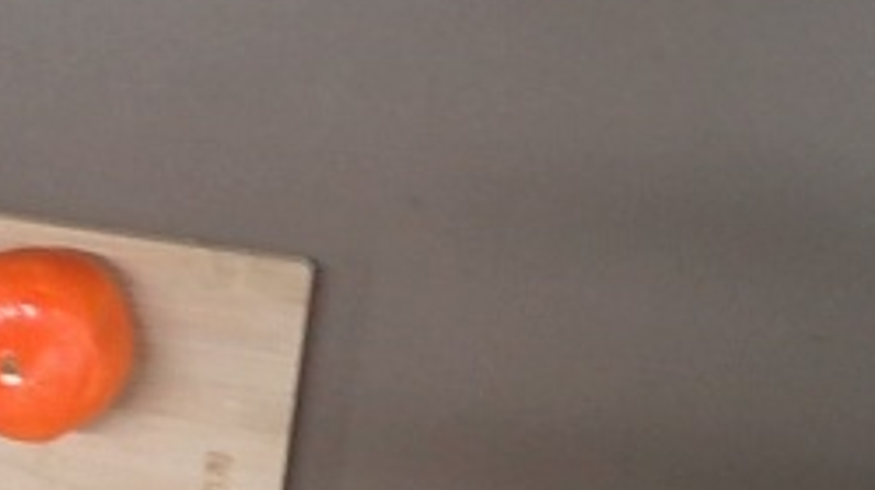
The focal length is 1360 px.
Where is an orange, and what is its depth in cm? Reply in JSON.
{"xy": [40, 327], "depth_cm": 49.9}
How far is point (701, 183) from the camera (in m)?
0.527
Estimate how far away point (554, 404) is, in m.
0.558
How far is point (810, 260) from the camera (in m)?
0.530
